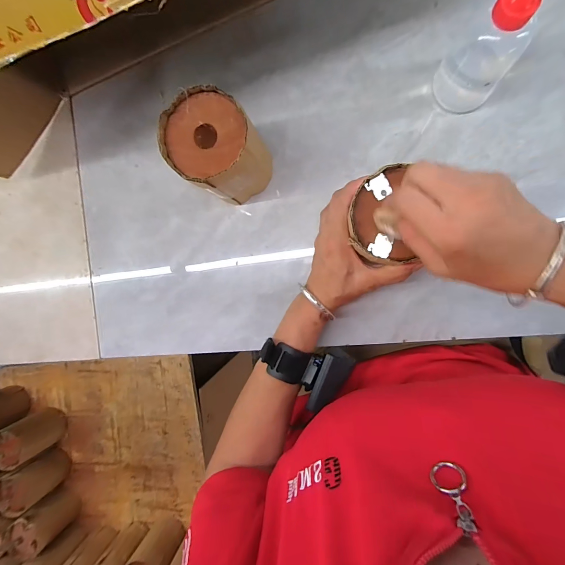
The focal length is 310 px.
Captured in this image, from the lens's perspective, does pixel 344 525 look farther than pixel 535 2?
No

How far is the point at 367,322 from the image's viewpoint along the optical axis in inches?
14.53

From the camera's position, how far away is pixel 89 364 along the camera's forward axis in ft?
2.442

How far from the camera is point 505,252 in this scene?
0.184 metres

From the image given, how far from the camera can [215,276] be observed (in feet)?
1.304

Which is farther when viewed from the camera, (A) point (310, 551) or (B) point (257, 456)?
(B) point (257, 456)

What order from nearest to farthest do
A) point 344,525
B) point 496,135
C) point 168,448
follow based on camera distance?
point 344,525 < point 496,135 < point 168,448

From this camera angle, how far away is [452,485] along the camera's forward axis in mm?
180

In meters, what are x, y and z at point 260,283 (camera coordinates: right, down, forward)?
(-0.026, 0.001, 0.390)

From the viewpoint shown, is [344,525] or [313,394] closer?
[344,525]

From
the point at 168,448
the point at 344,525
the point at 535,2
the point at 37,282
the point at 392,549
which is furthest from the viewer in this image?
the point at 168,448

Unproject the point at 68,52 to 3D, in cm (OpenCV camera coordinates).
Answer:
(-26.7, -28.8, 39.3)

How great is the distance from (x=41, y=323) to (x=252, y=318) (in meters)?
0.313

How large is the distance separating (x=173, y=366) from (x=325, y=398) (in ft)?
1.610

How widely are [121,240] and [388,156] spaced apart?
0.358 metres

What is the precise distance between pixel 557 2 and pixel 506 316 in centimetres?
34.0

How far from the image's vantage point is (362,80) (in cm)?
35.2

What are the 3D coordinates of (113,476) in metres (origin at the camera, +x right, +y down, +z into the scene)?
(-0.410, 0.472, 0.764)

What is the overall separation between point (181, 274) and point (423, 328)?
1.017ft

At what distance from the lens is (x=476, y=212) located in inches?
7.17

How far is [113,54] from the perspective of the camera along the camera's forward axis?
1.320 ft

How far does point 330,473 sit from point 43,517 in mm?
852

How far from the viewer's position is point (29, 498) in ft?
2.261
